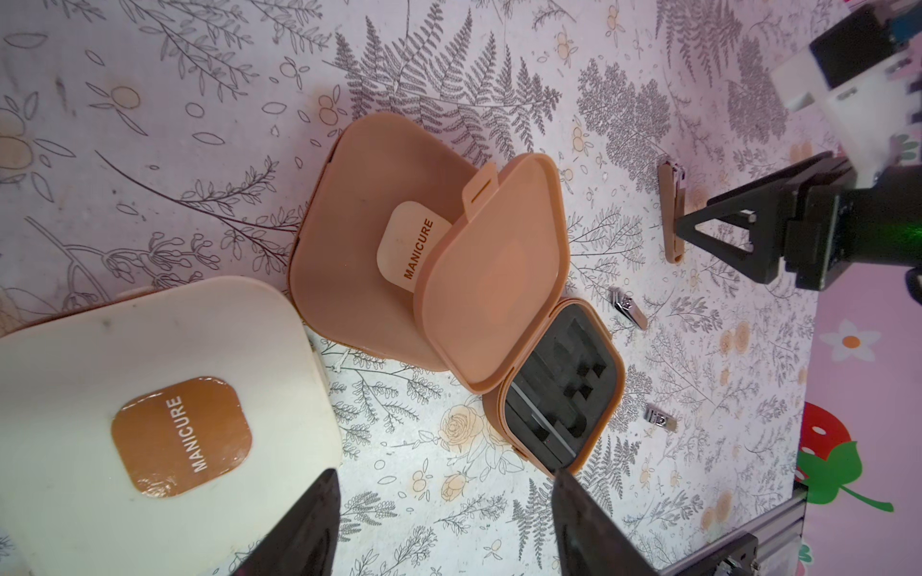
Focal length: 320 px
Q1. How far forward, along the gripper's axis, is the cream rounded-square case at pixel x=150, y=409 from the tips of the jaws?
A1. Approximately 0.027 meters.

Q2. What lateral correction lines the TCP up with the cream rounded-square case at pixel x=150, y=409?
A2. Left 0.111 meters.

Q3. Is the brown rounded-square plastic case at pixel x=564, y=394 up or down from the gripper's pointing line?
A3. Down.

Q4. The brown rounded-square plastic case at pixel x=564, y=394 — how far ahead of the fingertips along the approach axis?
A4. Approximately 0.118 meters.

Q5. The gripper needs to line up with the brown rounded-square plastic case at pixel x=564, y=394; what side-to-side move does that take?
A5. Right 0.083 meters.

